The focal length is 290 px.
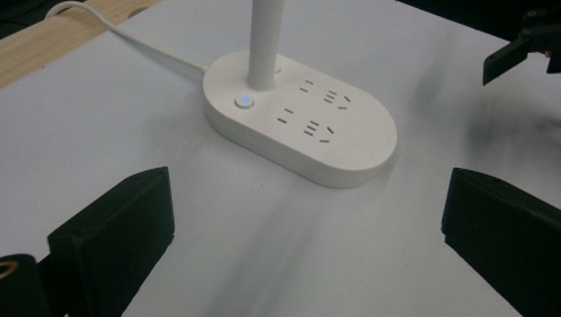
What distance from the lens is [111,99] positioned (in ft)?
0.880

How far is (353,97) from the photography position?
26.6 centimetres

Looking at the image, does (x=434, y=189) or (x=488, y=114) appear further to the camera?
(x=488, y=114)

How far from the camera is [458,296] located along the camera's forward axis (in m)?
0.209

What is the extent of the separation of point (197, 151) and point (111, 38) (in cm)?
18.3

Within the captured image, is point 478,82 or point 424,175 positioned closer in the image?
point 424,175

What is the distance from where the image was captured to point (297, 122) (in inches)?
9.44

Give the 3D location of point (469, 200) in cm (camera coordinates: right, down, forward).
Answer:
(4.8, 1.1, 7.3)

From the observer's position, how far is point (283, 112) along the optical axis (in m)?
0.244

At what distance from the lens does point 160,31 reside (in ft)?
1.089

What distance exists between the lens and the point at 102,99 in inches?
10.50

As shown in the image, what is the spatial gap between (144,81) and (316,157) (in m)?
0.192

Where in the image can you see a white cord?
[125, 35]

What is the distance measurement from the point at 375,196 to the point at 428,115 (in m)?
0.129

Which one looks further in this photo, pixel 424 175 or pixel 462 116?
pixel 462 116

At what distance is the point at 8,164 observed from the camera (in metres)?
0.221

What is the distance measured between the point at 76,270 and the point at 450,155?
12.18 inches

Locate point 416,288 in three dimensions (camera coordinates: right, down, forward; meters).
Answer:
(0.099, 0.095, 0.208)
